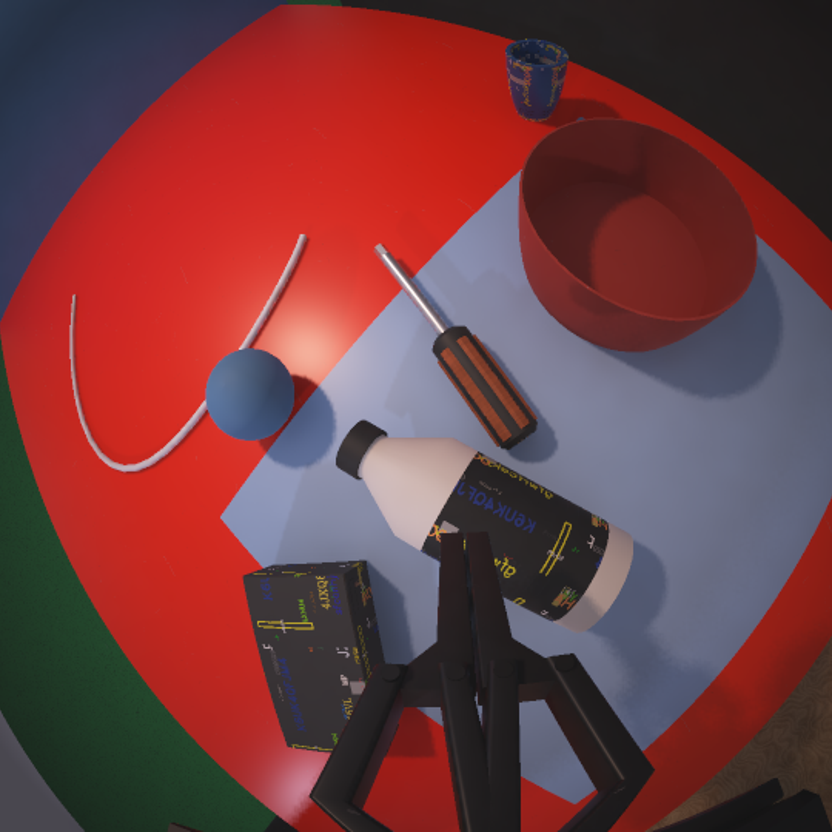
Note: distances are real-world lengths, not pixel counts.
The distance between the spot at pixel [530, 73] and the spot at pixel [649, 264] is 165 millimeters.
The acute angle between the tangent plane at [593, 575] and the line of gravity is 81°.
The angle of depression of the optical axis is 76°.
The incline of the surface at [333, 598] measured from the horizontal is 0°.
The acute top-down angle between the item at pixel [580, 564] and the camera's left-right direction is 30°.
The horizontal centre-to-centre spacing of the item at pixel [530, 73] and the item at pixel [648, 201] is 163 millimeters.
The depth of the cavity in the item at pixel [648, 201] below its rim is 61 millimeters.
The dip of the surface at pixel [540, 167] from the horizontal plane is 88°.
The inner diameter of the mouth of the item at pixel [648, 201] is 139 millimeters.
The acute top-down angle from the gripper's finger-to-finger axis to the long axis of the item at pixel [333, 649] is 82°.
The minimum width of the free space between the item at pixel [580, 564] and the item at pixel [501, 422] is 10 millimeters.
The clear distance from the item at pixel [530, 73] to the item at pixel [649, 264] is 68 millimeters.
